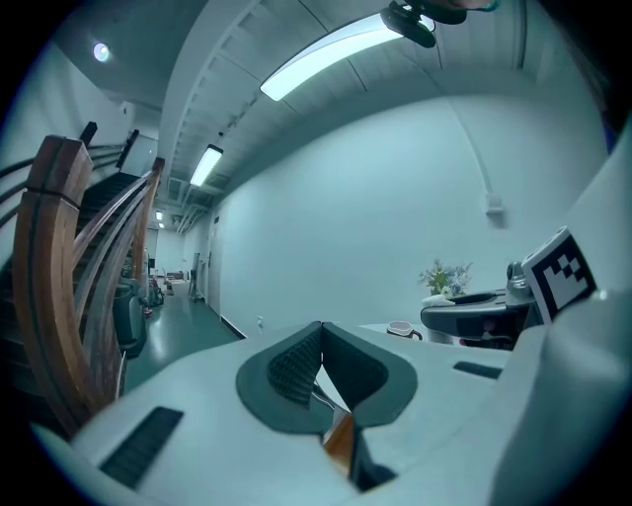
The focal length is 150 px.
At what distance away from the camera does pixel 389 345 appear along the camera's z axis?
0.221 ft

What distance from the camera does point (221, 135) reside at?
1.440 metres

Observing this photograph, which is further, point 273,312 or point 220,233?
point 220,233

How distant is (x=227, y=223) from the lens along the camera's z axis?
2165 mm

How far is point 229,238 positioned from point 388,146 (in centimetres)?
223.1

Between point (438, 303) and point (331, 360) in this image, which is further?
point (438, 303)

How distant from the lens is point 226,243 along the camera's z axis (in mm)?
2091

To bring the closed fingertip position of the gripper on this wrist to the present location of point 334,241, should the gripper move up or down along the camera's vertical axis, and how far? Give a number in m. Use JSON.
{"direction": "up", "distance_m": 0.119}

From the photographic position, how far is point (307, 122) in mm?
1328

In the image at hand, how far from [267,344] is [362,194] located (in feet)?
3.154

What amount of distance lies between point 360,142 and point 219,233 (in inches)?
101.12

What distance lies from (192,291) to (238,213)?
231.9 cm

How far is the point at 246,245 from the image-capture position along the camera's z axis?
1675 millimetres

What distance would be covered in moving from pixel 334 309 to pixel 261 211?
1.269 meters

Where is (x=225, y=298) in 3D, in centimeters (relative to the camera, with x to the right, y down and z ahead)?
(-137.9, 69.9, 193.5)

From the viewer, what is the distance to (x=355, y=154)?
94.5 centimetres

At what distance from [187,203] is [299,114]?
3288 millimetres

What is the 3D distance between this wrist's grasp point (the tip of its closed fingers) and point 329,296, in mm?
869

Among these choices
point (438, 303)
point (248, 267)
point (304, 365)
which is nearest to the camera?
point (304, 365)

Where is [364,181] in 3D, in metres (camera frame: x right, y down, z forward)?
(0.292, -0.451, 0.884)

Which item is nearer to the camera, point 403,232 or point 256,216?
point 403,232

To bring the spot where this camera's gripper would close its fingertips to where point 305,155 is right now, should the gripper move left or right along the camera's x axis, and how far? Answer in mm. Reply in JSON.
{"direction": "left", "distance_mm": 135}

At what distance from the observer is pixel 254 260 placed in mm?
1523

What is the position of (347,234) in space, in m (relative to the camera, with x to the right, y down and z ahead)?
(0.174, -0.106, 0.920)

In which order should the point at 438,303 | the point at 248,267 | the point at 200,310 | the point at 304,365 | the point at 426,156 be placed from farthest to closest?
the point at 200,310 → the point at 248,267 → the point at 426,156 → the point at 438,303 → the point at 304,365

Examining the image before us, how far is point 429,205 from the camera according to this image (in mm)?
655

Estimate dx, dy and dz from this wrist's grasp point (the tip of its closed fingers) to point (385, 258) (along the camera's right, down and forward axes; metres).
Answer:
(0.351, -0.016, 0.659)
